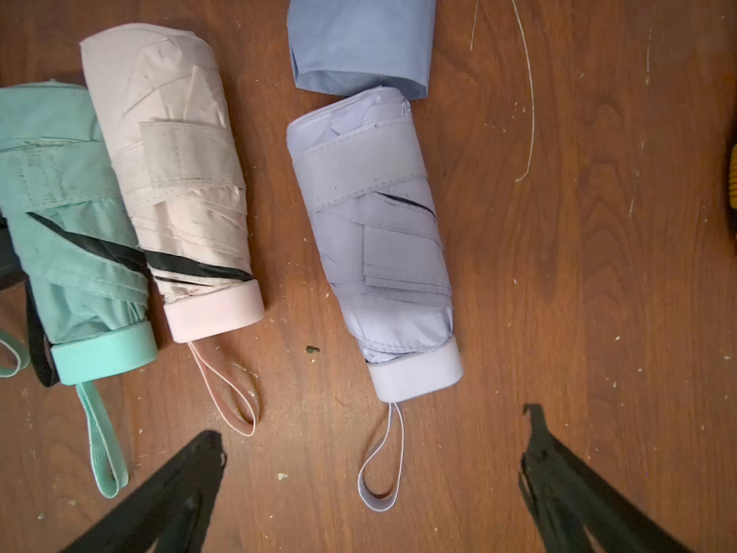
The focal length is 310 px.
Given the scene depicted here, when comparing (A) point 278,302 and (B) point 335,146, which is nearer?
(B) point 335,146

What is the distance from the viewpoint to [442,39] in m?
0.188

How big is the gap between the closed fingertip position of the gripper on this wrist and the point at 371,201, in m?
0.106

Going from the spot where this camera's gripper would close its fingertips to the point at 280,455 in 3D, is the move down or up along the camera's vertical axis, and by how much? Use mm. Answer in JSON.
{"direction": "down", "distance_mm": 60}

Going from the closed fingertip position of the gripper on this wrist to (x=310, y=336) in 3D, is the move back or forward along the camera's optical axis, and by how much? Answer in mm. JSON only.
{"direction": "forward", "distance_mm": 106}

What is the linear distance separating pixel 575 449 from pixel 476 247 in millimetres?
138

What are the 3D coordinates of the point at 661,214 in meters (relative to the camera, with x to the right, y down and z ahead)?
(0.183, -0.036, 0.186)

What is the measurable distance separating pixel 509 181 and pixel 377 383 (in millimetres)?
141

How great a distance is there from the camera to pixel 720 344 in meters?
0.192

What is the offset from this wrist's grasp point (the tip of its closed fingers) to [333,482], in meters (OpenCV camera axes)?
(-0.026, 0.077, 0.112)

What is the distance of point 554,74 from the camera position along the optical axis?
0.613 ft

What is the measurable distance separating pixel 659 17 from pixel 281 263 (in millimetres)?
272

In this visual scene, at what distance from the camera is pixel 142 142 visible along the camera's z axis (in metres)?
0.160

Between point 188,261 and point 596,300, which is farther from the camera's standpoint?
point 596,300

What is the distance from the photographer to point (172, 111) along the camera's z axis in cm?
16.1

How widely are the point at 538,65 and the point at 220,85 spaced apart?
19.0cm

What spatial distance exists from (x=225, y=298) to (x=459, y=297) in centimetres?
13.9

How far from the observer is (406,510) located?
8.10 inches

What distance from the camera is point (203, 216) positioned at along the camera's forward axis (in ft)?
0.553

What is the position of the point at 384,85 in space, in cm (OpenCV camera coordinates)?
(1.0, -10.1, 17.4)

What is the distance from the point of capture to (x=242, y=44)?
19.3 centimetres

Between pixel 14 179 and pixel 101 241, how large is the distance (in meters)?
0.048

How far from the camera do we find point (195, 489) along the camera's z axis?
86mm

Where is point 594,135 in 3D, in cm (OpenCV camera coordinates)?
(14.2, -8.2, 18.8)
